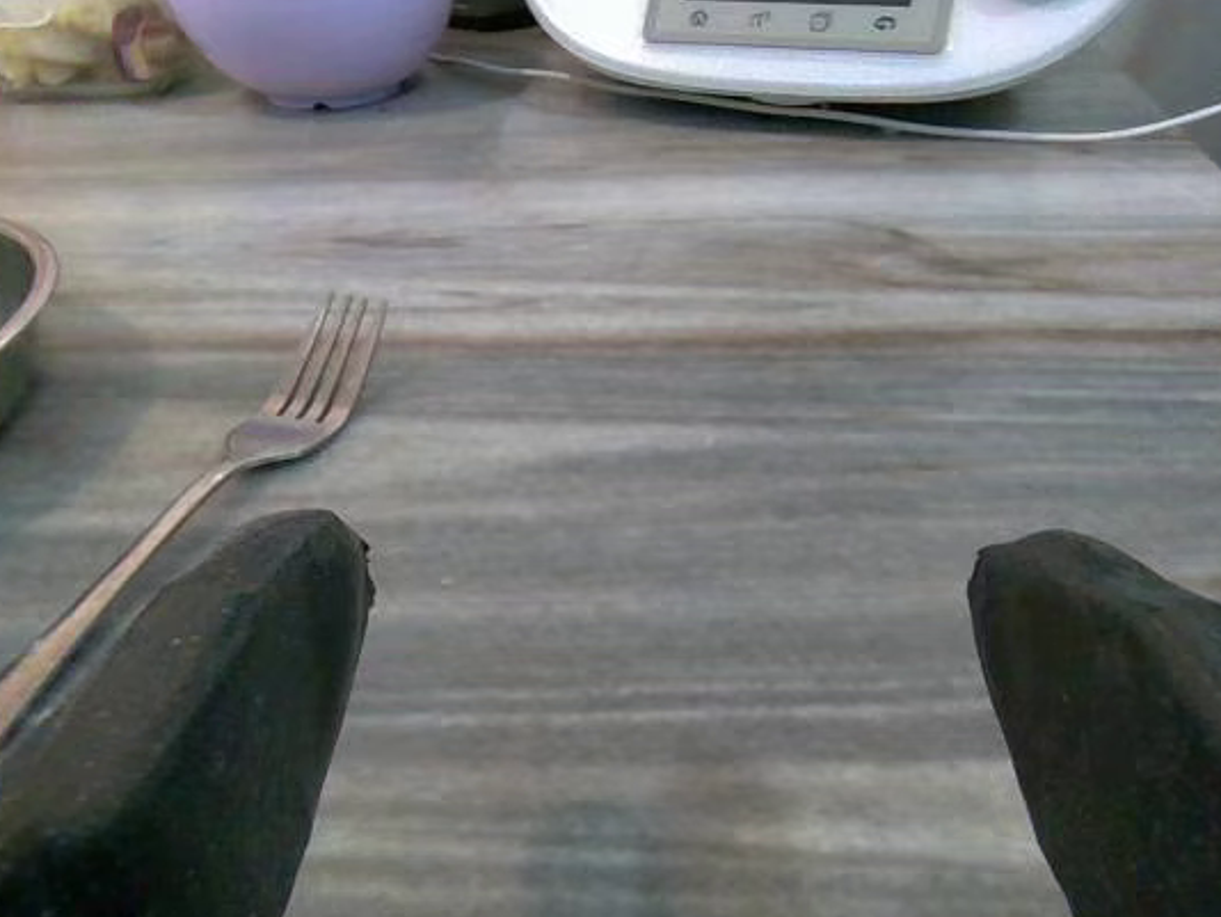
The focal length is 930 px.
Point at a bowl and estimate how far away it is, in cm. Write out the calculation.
Pixel: (309, 51)
Endpoints: (202, 52), (428, 52)
Size in pixels = 428 − 202 = 226 px
Physical size ≈ 10.0 cm
Distance = focal length × physical size ÷ size in pixels = 930 × 10.0 ÷ 226 = 41.2 cm
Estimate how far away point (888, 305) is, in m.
0.263
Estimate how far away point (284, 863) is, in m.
0.077
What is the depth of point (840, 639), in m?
0.167
